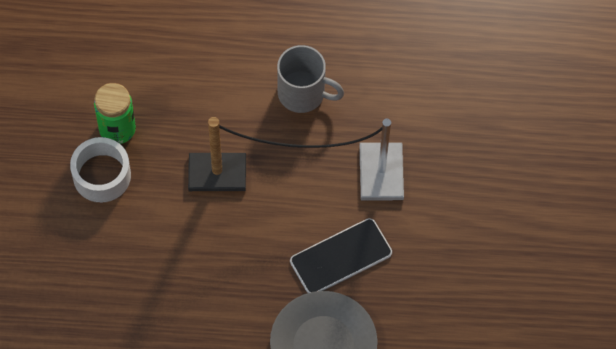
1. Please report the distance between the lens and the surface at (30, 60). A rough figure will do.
3.4 m.
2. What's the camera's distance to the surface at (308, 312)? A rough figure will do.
3.2 m.
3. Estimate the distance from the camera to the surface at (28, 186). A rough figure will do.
3.3 m.
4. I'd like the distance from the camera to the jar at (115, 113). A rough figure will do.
3.2 m.
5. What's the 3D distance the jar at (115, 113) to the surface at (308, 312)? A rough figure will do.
0.4 m.
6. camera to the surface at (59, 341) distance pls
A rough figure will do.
3.2 m.
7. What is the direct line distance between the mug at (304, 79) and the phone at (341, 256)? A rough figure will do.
0.3 m.
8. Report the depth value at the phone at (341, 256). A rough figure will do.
3.2 m.
